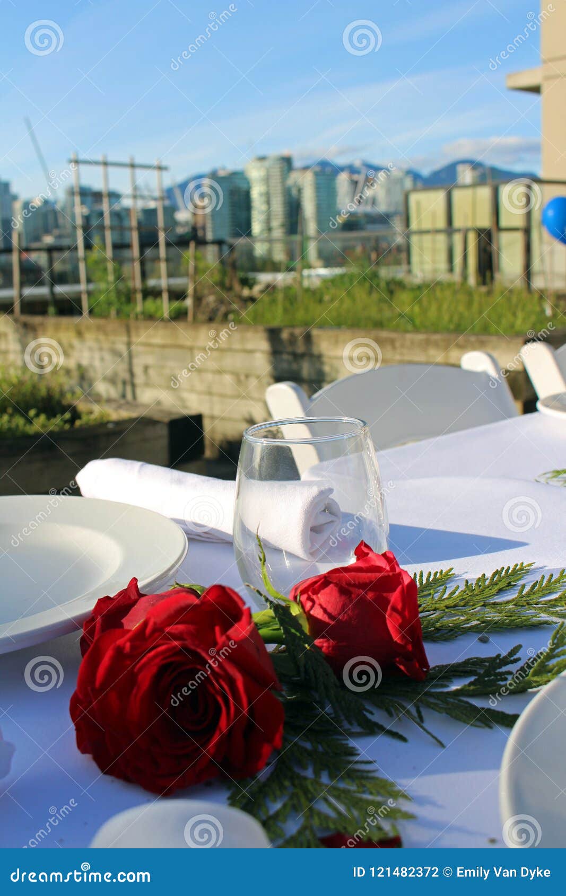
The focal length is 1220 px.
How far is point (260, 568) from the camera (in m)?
0.719
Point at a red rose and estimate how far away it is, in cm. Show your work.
Location: (180, 694)
Edges: (77, 743), (266, 651)
Size in pixels = √((266 − 77)² + (743 − 651)²) = 210 px
Actual size ≈ 9.7 cm
Distance from the camera = focal length × actual size ÷ size in pixels = 1220 × 9.7 ÷ 210 = 56.4 cm
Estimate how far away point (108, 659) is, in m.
0.570
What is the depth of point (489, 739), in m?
0.619
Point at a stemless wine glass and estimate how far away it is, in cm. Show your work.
Location: (305, 499)
Edges: (257, 603), (345, 416)
Size in pixels = √((345 − 257)² + (603 − 416)²) = 207 px
Actual size ≈ 12.1 cm
Distance from the camera = focal length × actual size ÷ size in pixels = 1220 × 12.1 ÷ 207 = 71.3 cm
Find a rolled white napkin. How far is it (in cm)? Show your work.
Location: (214, 504)
Edges: (78, 476), (338, 526)
Size in pixels = √((338 − 78)² + (526 − 476)²) = 265 px
Actual size ≈ 20.2 cm
Distance from the camera = focal length × actual size ÷ size in pixels = 1220 × 20.2 ÷ 265 = 93.0 cm
